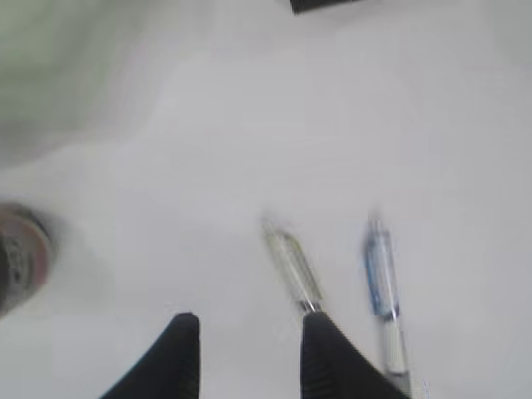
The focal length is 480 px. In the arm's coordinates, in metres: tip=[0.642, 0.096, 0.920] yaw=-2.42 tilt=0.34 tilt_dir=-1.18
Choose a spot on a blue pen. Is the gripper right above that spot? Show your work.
Blue pen: at (382, 281)
Where the gripper would land: (216, 264)
Offset right in the image ≈ 0.095 m
Offset up in the image ≈ -0.009 m
Image right, in the arm's axes = (cos(yaw), sin(yaw)) = (cos(-2.42), sin(-2.42)) = (-0.751, -0.661)
Image up, in the arm's axes = (-sin(yaw), cos(yaw)) = (0.661, -0.751)
Move = offset right * image right + offset up * image up = 0.095 * (-0.751, -0.661) + (-0.009) * (0.661, -0.751) = (-0.077, -0.056) m
Target = tip + move = (0.642, 0.096) + (-0.077, -0.056) = (0.565, 0.040) m
Distance to move = sqrt((-0.077)^2 + (-0.056)^2) = 0.095 m
Lined up (within 0.02 m)? 0.095 >= 0.02, so no
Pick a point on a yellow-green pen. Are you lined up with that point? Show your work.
Yellow-green pen: at (291, 268)
Where the gripper would land: (216, 264)
Offset right in the image ≈ 0.042 m
Offset up in the image ≈ -0.002 m
Image right, in the arm's axes = (cos(yaw), sin(yaw)) = (cos(-2.42), sin(-2.42)) = (-0.751, -0.661)
Image up, in the arm's axes = (-sin(yaw), cos(yaw)) = (0.661, -0.751)
Move = offset right * image right + offset up * image up = 0.042 * (-0.751, -0.661) + (-0.002) * (0.661, -0.751) = (-0.033, -0.026) m
Target = tip + move = (0.642, 0.096) + (-0.033, -0.026) = (0.609, 0.070) m
Distance to move = sqrt((-0.033)^2 + (-0.026)^2) = 0.042 m
Lined up (within 0.02 m)? 0.042 >= 0.02, so no
